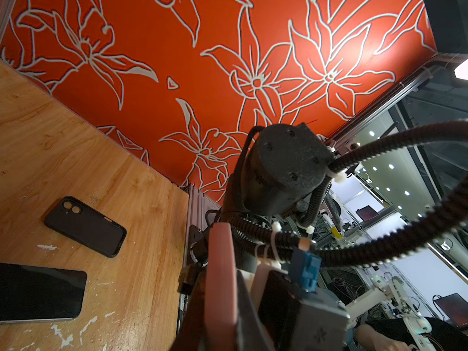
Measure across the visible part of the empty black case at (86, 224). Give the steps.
True size ≈ 7.5 cm
Edges: (78, 242), (94, 209)
Size in pixels = √((94 − 78)² + (242 − 209)²) = 37 px
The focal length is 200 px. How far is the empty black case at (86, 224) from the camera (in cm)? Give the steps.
Depth = focal length × true size / size in pixels = 200 × 7.5 / 37 = 40.5 cm
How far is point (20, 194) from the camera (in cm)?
37.1
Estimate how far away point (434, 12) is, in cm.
57.8
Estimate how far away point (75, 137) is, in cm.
55.1
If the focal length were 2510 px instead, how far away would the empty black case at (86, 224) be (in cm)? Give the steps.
Depth = focal length × true size / size in pixels = 2510 × 7.5 / 37 = 508.8 cm
